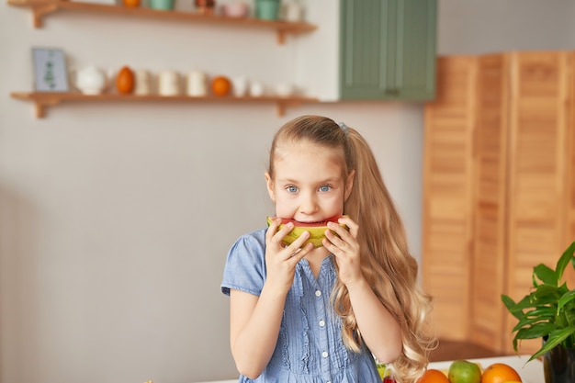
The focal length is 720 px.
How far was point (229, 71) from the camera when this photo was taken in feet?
13.2

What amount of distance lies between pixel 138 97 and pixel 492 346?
2665 mm

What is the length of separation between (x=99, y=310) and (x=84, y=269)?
0.78 ft

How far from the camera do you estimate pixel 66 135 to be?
357 centimetres

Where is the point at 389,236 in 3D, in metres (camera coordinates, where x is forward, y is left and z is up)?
(1.65, -0.23, -0.10)

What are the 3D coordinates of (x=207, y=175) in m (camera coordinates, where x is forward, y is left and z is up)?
(4.01, 0.45, 0.09)

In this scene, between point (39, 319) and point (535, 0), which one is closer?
point (39, 319)

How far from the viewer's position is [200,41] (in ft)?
12.9

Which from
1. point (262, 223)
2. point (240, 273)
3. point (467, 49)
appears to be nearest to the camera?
point (240, 273)

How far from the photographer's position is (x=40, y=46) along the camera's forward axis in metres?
3.45

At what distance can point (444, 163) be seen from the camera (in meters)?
4.67

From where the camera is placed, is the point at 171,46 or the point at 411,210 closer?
the point at 171,46

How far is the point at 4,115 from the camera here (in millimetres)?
3404

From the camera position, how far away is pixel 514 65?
4.28 meters

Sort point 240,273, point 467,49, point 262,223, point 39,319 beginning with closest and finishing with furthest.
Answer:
point 240,273 → point 39,319 → point 262,223 → point 467,49

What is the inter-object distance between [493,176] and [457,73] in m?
0.69

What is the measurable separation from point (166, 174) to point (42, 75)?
829 mm

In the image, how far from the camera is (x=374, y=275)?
1614 millimetres

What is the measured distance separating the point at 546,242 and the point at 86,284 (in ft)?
8.78

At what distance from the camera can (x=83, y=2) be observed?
339cm

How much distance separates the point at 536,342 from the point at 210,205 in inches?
86.7

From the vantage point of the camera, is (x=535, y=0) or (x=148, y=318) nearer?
(x=148, y=318)

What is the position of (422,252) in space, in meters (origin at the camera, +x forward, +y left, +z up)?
(4.82, -0.90, -0.40)
